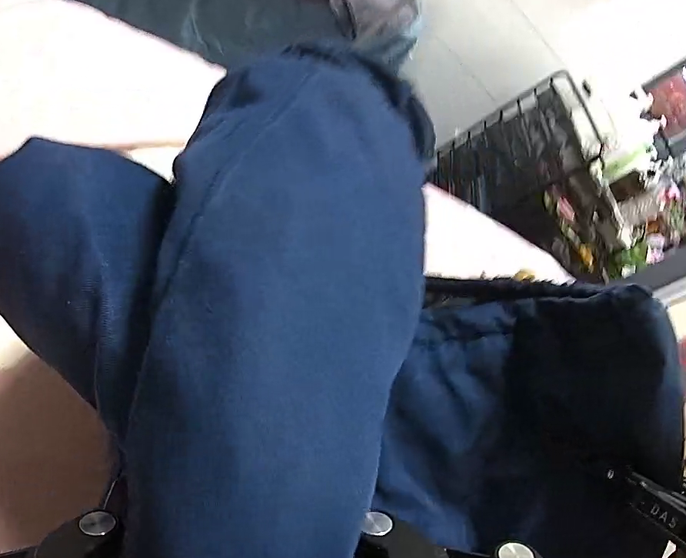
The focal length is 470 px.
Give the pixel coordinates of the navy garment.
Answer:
[279,293]

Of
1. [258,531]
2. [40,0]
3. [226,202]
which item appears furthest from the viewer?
[40,0]

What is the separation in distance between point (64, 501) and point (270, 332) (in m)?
0.23

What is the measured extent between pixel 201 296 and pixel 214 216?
0.02 meters

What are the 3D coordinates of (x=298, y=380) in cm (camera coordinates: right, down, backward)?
(-0.7, 1.7, -7.7)

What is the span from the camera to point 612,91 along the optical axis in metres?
1.44

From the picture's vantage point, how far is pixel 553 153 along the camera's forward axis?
1249 mm

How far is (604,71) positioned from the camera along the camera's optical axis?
4.683ft

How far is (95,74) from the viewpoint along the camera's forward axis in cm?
36.2

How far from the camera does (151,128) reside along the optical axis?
37.9cm

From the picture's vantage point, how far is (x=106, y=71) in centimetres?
37.3

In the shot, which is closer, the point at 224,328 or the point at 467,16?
the point at 224,328

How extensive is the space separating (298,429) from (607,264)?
60.72 inches

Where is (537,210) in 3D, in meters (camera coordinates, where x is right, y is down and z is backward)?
(0.565, -0.198, -1.271)

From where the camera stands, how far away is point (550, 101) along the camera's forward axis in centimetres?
136.8

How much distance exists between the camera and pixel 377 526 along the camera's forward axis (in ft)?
0.27

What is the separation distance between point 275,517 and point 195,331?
0.03m

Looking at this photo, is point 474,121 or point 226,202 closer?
point 226,202
